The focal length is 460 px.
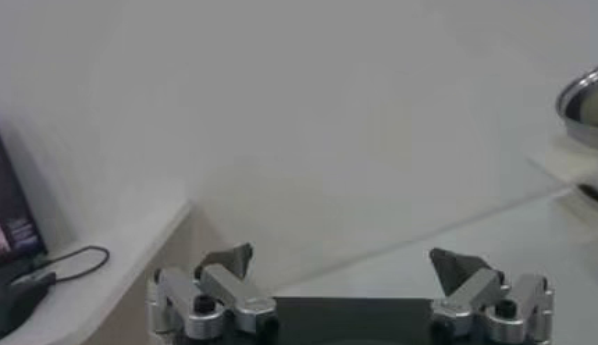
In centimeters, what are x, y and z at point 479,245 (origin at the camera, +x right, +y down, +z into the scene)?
(26.1, 10.5, 65.4)

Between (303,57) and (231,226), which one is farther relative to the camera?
(231,226)

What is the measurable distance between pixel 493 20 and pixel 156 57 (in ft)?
1.66

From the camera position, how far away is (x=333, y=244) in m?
0.77

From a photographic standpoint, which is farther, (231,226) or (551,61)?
(231,226)

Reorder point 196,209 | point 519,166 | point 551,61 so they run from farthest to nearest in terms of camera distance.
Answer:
point 196,209 > point 519,166 > point 551,61

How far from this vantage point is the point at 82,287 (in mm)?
565

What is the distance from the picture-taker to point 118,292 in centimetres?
52.9

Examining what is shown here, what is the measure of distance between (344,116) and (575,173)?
38.4 cm

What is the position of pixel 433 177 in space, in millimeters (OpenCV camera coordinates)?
(212, 7, 713)

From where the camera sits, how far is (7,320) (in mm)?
523

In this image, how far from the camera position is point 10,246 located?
77.2 cm

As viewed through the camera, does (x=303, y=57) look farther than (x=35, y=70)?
No

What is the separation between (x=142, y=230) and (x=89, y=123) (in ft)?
0.65

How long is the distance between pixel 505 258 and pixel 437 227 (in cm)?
14.4

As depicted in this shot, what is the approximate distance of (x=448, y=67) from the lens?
660 mm

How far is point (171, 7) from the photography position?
2.213ft

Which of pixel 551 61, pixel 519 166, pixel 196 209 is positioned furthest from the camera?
pixel 196 209

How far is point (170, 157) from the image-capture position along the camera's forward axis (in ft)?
2.46

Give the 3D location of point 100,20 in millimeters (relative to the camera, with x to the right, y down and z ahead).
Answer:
(-298, -230, 690)

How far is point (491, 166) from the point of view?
2.290 ft

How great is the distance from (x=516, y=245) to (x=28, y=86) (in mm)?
772

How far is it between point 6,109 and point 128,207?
0.813ft
